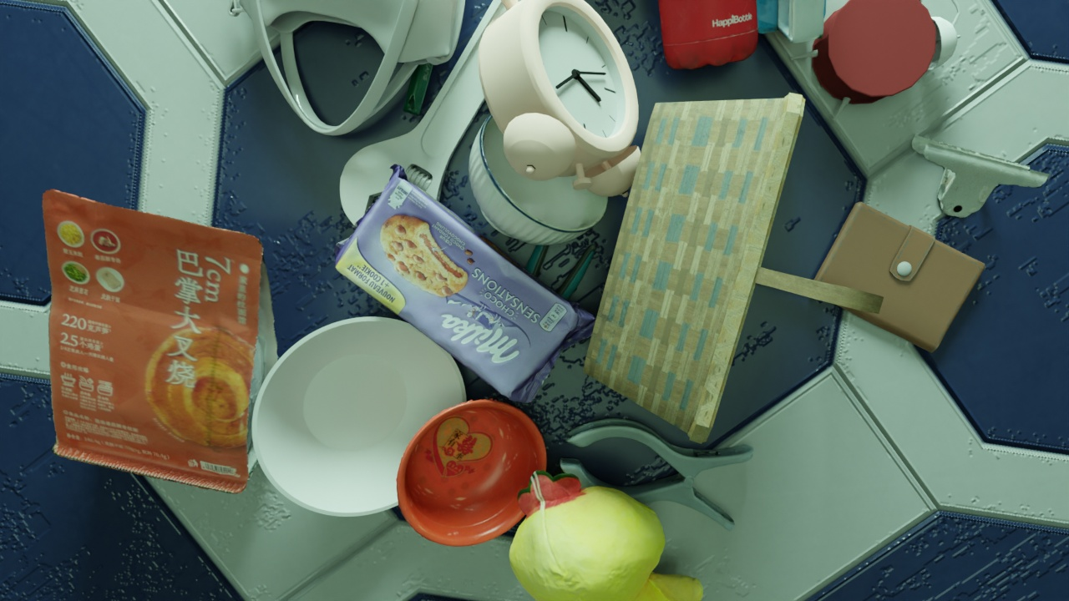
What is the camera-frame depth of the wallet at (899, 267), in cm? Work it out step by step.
Opposite edges: (834, 241), (960, 308)
Actual size across the view ~ 12.1 cm
Size in pixels = sqrt((960 - 834)**2 + (308 - 241)**2) = 143 px
Focal length ~ 770 px
Distance from the camera = focal length * actual size / size in pixels = 770 * 12.1 / 143 = 65.2 cm
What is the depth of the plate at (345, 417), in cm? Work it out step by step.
Opposite edges: (406, 322), (290, 501)
Actual size across the view ~ 17.8 cm
Size in pixels = sqrt((406 - 290)**2 + (501 - 322)**2) = 213 px
Distance from the camera = focal length * actual size / size in pixels = 770 * 17.8 / 213 = 64.3 cm
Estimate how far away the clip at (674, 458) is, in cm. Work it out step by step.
Opposite edges: (564, 471), (730, 516)
Actual size across the view ~ 14.9 cm
Size in pixels = sqrt((730 - 564)**2 + (516 - 471)**2) = 172 px
Distance from the camera = focal length * actual size / size in pixels = 770 * 14.9 / 172 = 66.7 cm
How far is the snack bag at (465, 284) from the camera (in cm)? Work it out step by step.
Opposite edges: (363, 215), (554, 365)
Actual size across the view ~ 19.7 cm
Size in pixels = sqrt((554 - 363)**2 + (365 - 215)**2) = 243 px
Distance from the camera = focal length * actual size / size in pixels = 770 * 19.7 / 243 = 62.4 cm
